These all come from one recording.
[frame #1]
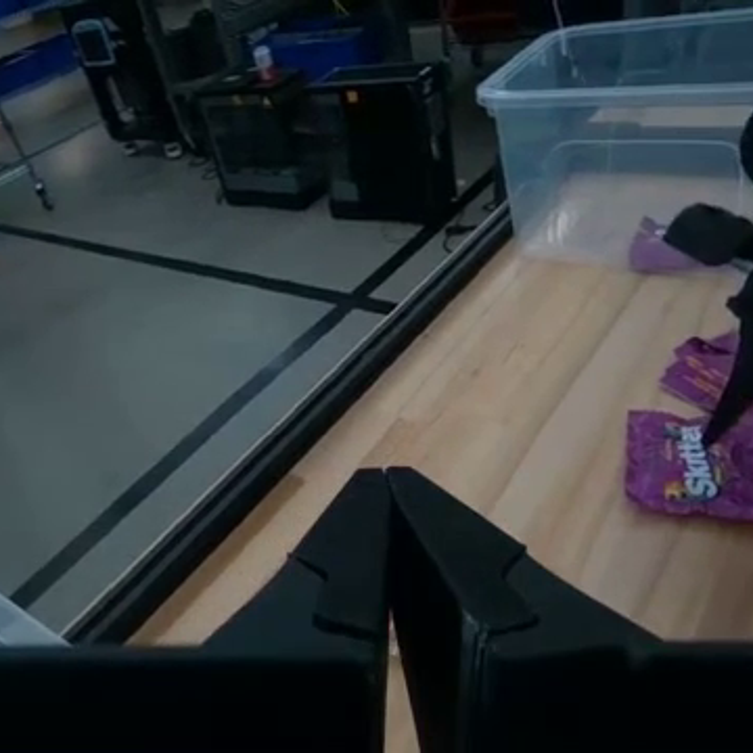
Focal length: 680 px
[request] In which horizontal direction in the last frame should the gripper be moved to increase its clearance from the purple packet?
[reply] left
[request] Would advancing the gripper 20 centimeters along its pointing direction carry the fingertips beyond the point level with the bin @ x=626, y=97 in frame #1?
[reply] no
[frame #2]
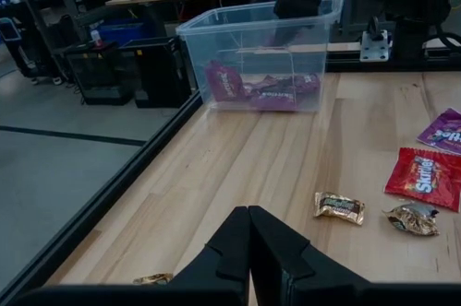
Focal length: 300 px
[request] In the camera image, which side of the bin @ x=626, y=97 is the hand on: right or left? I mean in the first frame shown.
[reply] left
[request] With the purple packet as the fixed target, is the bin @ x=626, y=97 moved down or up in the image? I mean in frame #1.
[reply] down
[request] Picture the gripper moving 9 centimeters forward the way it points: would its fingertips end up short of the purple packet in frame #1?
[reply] yes
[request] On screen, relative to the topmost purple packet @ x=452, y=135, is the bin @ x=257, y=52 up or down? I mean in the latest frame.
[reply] up
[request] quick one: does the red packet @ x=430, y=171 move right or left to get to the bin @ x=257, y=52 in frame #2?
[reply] left
